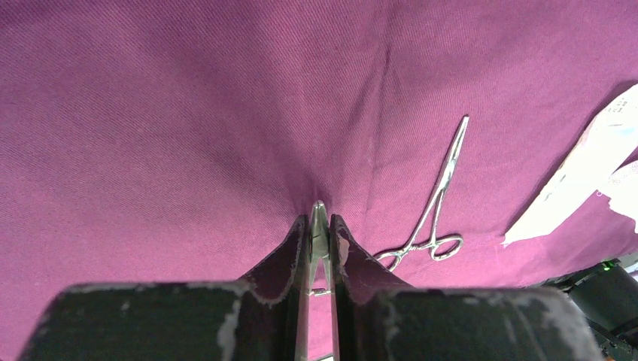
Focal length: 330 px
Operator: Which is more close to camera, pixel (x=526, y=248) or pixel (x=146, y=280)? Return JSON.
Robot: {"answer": "pixel (x=146, y=280)"}
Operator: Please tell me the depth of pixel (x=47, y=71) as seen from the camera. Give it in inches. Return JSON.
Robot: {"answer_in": 3.3}
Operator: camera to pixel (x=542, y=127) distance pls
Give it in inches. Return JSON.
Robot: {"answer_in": 6.6}
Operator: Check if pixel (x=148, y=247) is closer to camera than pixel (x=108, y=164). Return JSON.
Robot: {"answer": false}
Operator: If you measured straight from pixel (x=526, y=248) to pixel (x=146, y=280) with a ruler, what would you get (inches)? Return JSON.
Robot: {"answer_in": 11.3}
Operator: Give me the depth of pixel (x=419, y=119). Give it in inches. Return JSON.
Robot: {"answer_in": 5.3}
